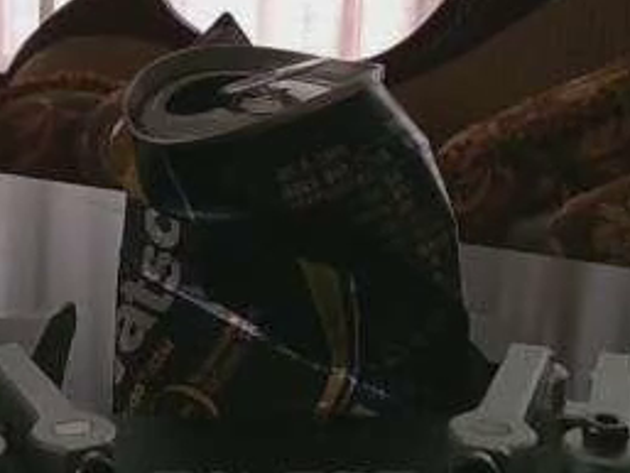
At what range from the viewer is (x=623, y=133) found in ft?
4.30

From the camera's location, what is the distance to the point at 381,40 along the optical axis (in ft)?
7.14

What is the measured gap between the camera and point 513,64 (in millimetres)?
1535

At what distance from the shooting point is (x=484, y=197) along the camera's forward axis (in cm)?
133.3

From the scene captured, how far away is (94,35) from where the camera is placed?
1.71m

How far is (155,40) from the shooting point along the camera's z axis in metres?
1.68

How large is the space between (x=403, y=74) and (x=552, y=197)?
0.40 metres

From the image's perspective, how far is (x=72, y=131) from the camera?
1.44 meters

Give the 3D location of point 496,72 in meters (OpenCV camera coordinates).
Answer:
(0.286, -0.263, 1.542)

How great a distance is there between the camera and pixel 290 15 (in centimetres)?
224.6

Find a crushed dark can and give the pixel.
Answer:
(275, 238)

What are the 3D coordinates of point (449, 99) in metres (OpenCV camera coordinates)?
(0.214, -0.222, 1.555)
